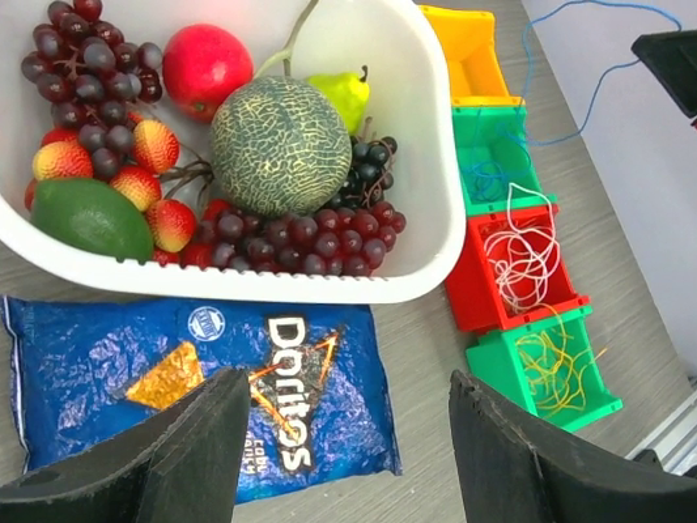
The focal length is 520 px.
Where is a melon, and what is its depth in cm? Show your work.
Position in the image: (277, 134)
Edges: (212, 146), (351, 146)
Span in the image = 351 − 212 = 139 px
Actual span ≈ 11.1 cm
Distance from the camera = focal length × actual span ÷ span in the image = 520 × 11.1 ÷ 139 = 41.5 cm
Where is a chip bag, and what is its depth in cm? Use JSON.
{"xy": [98, 366], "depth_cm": 37.3}
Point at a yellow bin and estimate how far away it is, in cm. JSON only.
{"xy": [464, 32], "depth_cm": 60.9}
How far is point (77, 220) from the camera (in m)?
0.33
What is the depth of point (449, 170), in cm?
43.5
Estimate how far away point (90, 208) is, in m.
0.33
